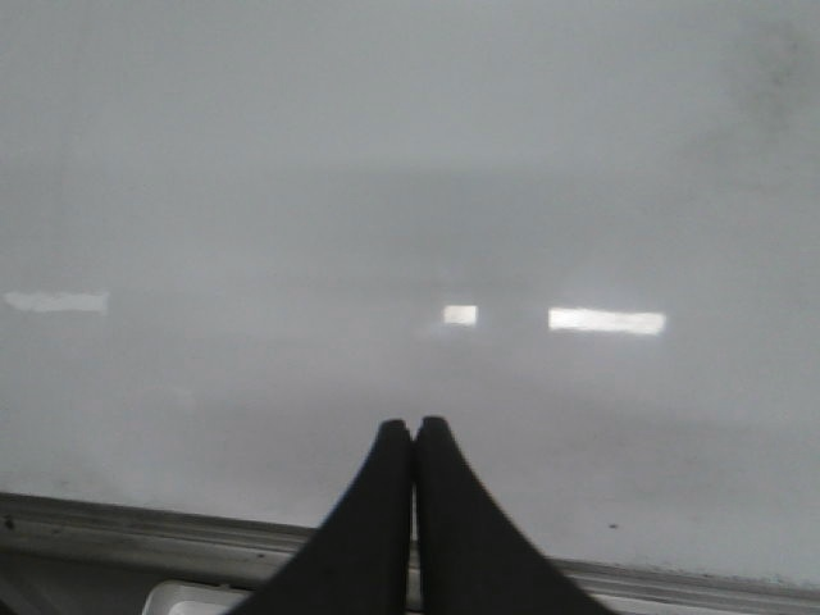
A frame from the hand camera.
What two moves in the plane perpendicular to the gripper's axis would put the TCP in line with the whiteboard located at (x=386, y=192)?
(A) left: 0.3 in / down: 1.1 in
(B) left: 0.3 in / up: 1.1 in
B
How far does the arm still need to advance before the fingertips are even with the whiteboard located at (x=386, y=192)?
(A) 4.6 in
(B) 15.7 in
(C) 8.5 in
A
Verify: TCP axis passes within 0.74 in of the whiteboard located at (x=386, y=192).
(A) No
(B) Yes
A
